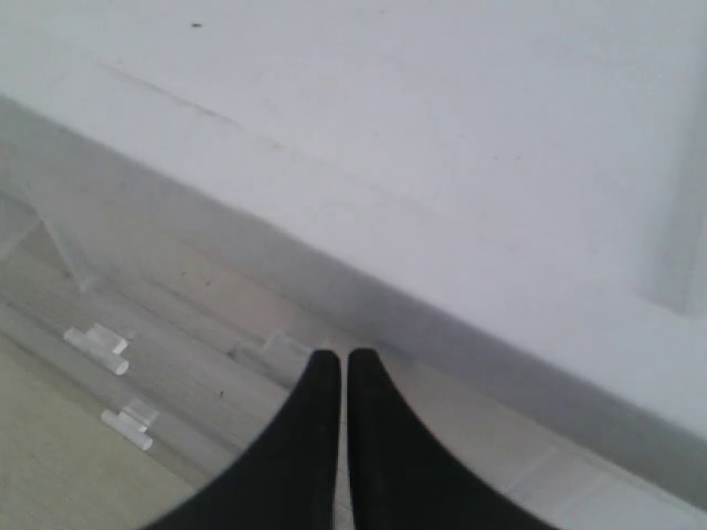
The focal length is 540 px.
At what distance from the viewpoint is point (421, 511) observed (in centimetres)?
6.2

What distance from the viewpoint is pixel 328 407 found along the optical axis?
0.298ft

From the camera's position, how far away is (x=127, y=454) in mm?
287

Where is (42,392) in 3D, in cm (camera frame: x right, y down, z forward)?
(-17.2, 8.3, 30.6)

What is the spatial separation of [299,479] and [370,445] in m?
0.014

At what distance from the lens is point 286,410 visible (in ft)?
0.292

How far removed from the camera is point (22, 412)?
0.987ft

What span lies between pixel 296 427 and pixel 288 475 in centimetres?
1.3

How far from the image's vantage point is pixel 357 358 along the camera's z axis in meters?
0.110

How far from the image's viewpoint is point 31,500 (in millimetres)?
276

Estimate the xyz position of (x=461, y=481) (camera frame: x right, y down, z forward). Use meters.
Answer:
(0.014, 0.030, 0.070)

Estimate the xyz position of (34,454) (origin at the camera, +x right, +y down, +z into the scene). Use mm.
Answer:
(-167, 111, 289)

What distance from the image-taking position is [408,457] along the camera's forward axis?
7.5 cm

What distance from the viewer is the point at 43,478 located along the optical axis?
282 mm

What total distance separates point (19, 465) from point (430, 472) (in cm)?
29.4
